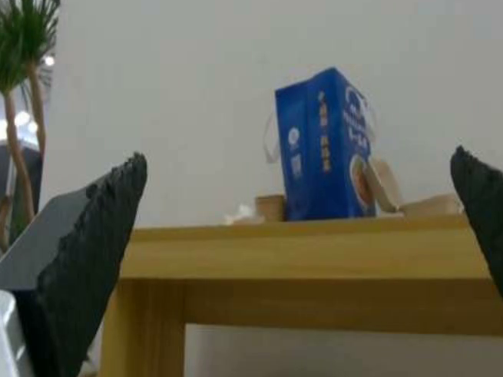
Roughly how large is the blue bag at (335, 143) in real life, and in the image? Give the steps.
Actual size ~ 26.1 cm
Edge pixels: (280, 148), (369, 140)
Size in the image = sqrt((369 - 280)**2 + (148 - 140)**2) = 89 px
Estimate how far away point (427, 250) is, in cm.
84.0
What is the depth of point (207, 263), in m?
0.994
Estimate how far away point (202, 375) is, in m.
1.413
